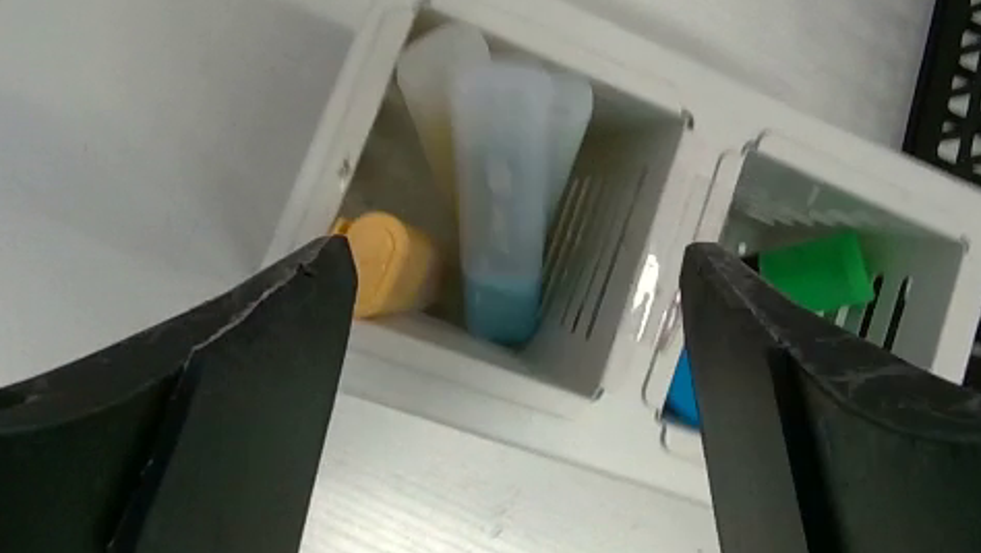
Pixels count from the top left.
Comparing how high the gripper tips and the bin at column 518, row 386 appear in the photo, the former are higher.
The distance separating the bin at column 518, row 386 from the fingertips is 6 centimetres.
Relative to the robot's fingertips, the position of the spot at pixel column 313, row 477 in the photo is lower.
